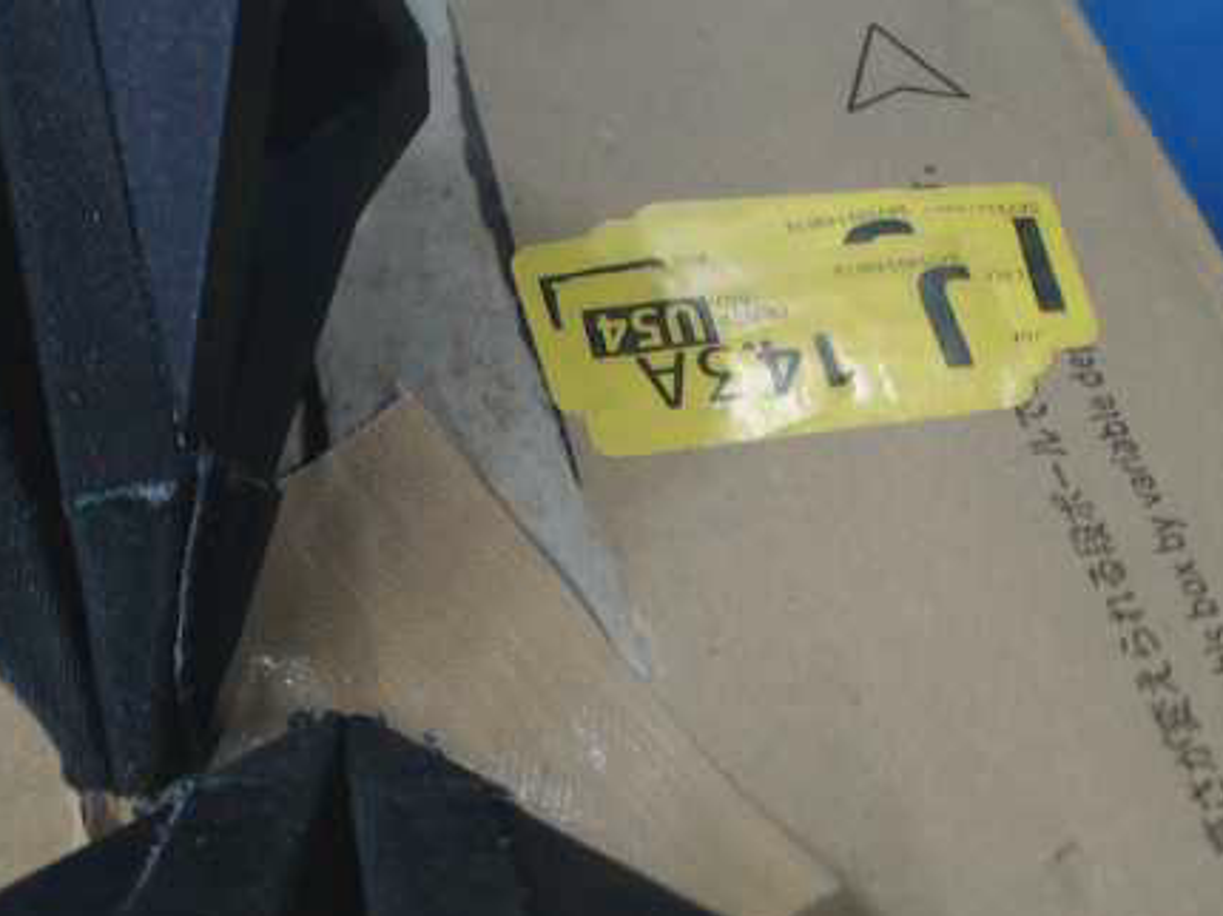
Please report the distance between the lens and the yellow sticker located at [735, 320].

Close to 0.197 meters.

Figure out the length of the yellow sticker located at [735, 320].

Somewhere around 0.059 meters.

